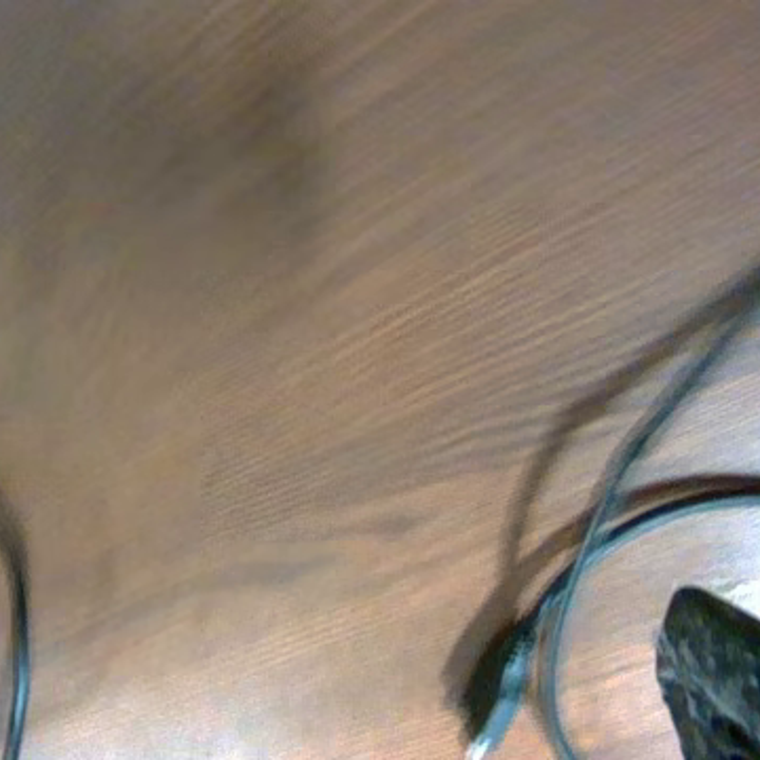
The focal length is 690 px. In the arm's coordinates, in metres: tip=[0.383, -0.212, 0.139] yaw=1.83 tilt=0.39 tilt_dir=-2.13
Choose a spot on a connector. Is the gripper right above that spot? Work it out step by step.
Connector: at (497, 685)
Spot straight below the gripper: (450, 417)
Error right in the image ≈ 0.019 m
Error up in the image ≈ -0.098 m
Image right, in the arm's axes = (cos(yaw), sin(yaw)) = (cos(1.83), sin(1.83)) = (-0.256, 0.967)
Image up, in the arm's axes = (-sin(yaw), cos(yaw)) = (-0.967, -0.256)
Move = error right × image right + error up × image up = 0.019 × (-0.256, 0.967) + (-0.098) × (-0.967, -0.256) = (0.090, 0.043) m
New position = tip + move = (0.383, -0.212) + (0.090, 0.043) = (0.473, -0.169) m
Length of the move = √(0.090² + 0.043²) = 0.100 m
Lined up (within 0.02 m)? 0.100 ≥ 0.02, so no
